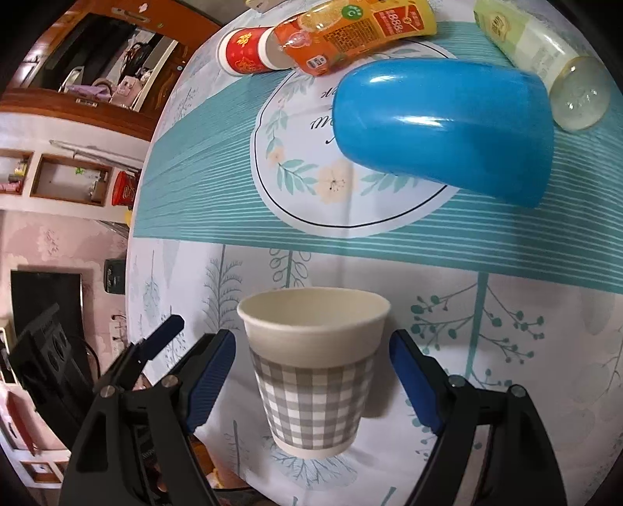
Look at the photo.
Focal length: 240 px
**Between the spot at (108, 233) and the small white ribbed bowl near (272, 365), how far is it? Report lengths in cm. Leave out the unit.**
Small white ribbed bowl not visible

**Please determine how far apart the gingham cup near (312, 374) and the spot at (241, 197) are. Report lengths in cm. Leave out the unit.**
17.3

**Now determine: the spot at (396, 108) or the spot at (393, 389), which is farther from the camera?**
spot at (393, 389)

